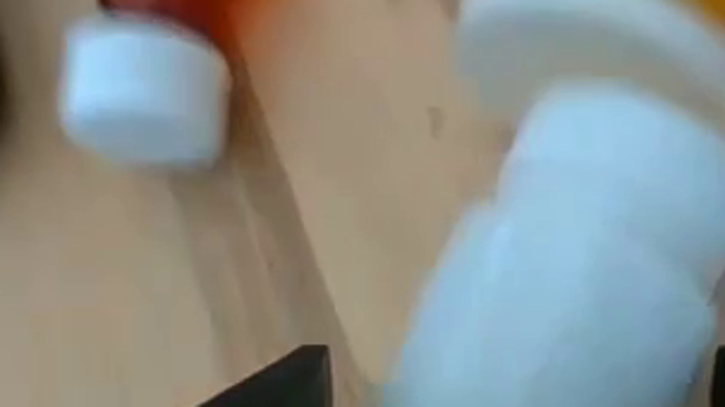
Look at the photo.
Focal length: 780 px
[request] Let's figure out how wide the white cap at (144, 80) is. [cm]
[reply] Probably around 3 cm.
